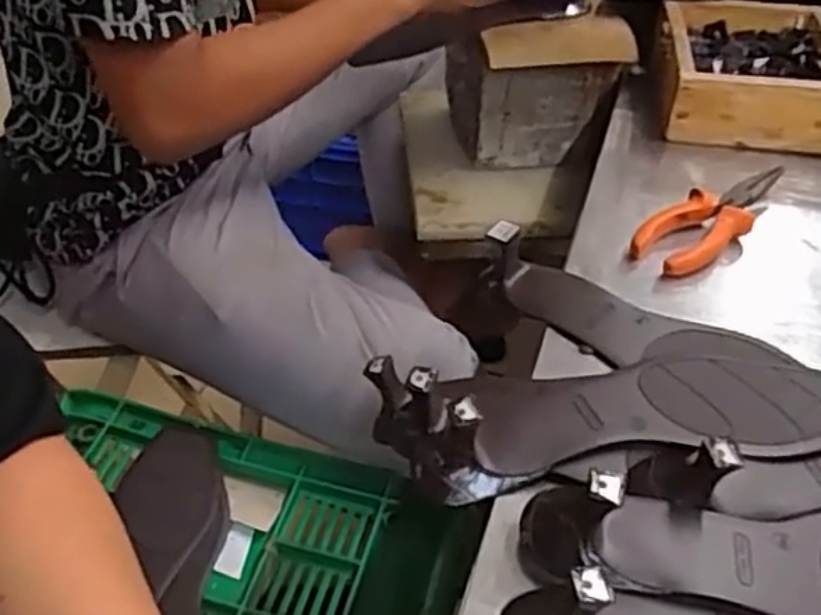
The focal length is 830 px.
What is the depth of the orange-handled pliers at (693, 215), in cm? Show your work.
Opposite edges: (635, 260), (778, 166)
Actual span across the view ≈ 12.6 cm
Span in pixels = √((778 − 635)² + (260 − 166)²) = 171 px
Depth = focal length × actual span / span in pixels = 830 × 12.6 / 171 = 61.2 cm
